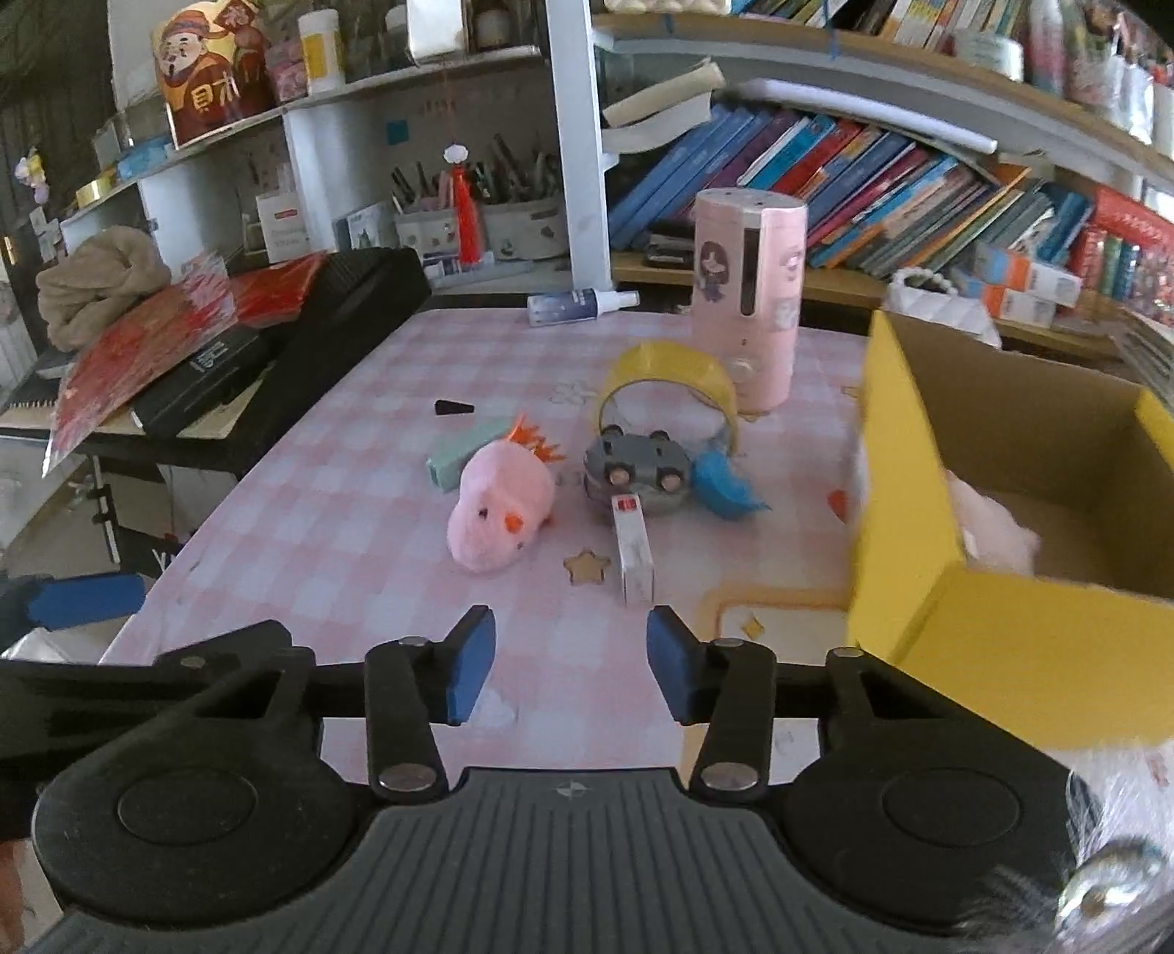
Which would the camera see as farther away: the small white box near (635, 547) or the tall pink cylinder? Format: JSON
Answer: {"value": "tall pink cylinder"}
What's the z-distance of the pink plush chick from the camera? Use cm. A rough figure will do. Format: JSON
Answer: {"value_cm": 29}
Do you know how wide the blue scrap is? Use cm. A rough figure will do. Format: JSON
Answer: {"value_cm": 3}
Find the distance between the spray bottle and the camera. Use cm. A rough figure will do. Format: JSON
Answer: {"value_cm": 55}
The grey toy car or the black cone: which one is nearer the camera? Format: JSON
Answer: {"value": "grey toy car"}
